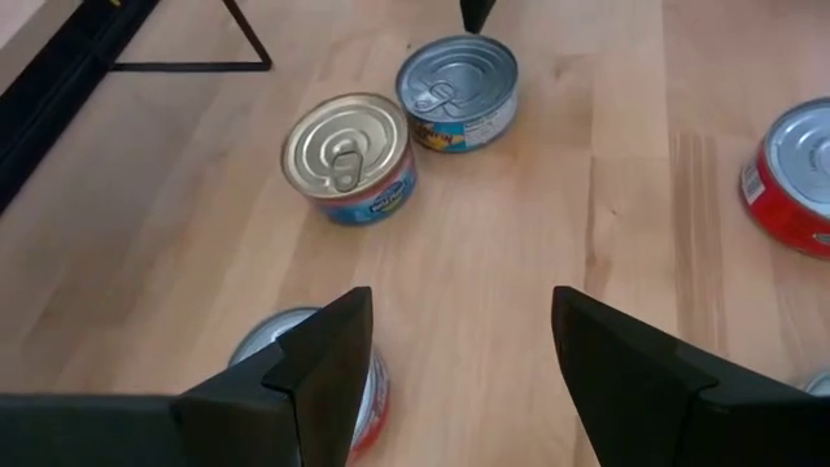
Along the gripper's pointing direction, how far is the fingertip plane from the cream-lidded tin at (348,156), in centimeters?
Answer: 17.5 cm
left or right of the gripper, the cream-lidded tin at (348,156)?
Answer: left
